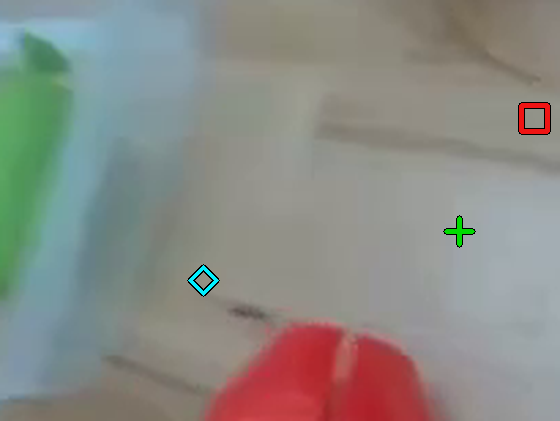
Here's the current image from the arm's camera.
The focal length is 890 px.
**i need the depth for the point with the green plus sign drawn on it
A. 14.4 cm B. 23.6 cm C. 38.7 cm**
B.

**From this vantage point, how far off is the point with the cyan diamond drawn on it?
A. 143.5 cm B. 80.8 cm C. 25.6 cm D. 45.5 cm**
C.

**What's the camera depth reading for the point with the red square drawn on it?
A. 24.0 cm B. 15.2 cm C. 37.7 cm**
A.

